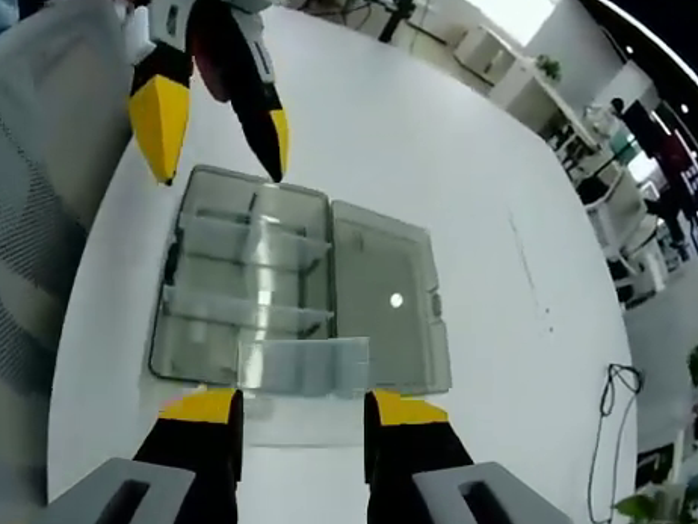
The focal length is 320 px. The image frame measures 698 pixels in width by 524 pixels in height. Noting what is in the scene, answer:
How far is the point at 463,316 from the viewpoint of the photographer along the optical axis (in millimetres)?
344

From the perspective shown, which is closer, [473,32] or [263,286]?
[263,286]

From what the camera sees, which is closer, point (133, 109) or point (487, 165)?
point (133, 109)

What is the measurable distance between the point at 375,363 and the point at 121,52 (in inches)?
15.03

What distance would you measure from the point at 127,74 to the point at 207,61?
15.2cm

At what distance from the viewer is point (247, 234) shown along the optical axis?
0.716 feet

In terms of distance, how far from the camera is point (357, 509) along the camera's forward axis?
0.654 feet

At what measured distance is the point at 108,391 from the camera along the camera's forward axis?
15.8 centimetres

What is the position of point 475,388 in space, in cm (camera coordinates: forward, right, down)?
(30.7, 13.9, 13.5)

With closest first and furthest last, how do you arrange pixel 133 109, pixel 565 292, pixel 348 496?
1. pixel 133 109
2. pixel 348 496
3. pixel 565 292

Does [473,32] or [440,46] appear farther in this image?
[440,46]

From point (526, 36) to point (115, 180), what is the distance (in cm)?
563.3

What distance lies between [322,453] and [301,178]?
260mm

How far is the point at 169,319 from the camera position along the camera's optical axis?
20.3cm

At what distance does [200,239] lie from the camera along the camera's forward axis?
216 millimetres

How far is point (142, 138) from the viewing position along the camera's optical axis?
0.10 meters

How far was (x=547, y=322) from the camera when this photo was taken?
433 mm

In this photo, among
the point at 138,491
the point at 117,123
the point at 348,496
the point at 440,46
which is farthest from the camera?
the point at 440,46

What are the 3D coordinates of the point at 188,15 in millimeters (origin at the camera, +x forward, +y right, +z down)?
(111, -76, -126)

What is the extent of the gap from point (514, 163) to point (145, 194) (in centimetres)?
73.2

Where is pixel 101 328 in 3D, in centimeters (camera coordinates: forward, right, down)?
(17.4, -17.3, 5.0)

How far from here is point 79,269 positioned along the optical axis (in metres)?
0.18
